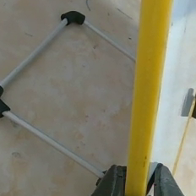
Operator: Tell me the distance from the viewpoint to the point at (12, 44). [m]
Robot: 0.304 meters
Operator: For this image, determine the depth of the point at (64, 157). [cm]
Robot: 27.2 centimeters
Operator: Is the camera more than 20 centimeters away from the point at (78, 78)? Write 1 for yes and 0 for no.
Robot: 1
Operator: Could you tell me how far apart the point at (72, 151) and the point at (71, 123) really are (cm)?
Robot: 2.5 centimeters
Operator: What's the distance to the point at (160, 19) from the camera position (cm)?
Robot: 8.0 centimeters
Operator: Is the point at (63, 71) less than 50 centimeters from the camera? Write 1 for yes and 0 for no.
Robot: 1
